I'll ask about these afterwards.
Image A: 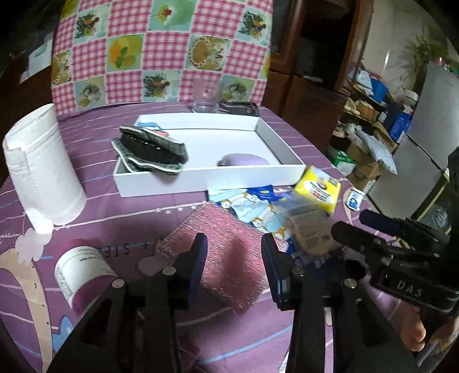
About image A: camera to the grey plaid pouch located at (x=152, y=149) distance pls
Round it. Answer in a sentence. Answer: Seen from the camera, the grey plaid pouch located at (x=152, y=149) lies at a depth of 7 inches.
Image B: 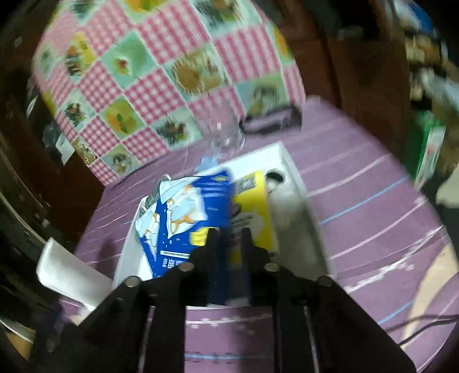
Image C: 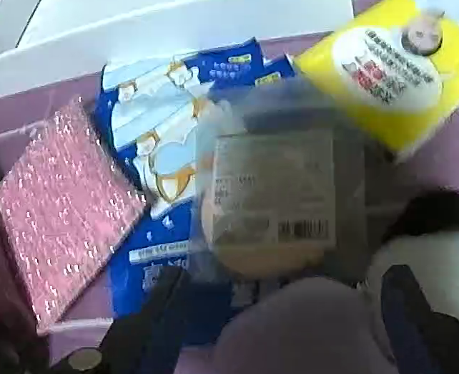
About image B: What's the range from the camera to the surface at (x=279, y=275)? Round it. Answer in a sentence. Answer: Relative to the camera, the surface at (x=279, y=275) sits at a depth of 3 inches.
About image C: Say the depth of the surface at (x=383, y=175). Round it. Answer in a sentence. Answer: From the lens, the surface at (x=383, y=175) is about 7 inches away.
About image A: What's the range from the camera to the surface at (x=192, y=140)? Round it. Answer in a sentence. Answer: The depth of the surface at (x=192, y=140) is 13 inches.
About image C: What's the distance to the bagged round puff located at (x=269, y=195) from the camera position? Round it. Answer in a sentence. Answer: The bagged round puff located at (x=269, y=195) has a depth from the camera of 7 inches.
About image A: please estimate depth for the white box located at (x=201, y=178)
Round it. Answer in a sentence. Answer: The camera is separated from the white box located at (x=201, y=178) by 8 inches.
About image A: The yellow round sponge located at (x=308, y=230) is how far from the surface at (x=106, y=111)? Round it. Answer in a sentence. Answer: The estimated distance from the yellow round sponge located at (x=308, y=230) to the surface at (x=106, y=111) is 23 inches.
